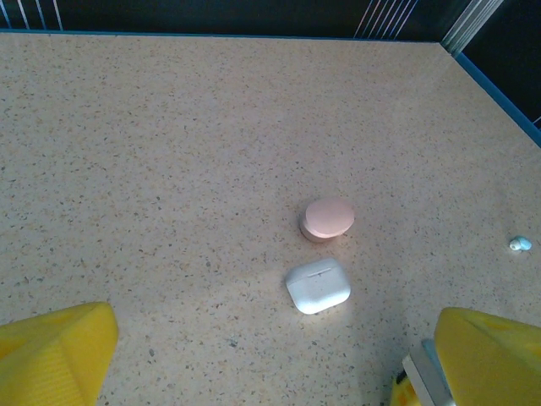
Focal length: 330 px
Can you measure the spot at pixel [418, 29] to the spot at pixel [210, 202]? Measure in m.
0.638 meters

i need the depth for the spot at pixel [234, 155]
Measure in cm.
38.3 centimeters

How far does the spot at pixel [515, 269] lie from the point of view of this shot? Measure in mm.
408 millimeters

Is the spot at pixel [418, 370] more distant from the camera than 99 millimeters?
yes

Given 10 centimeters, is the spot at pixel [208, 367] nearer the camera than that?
no

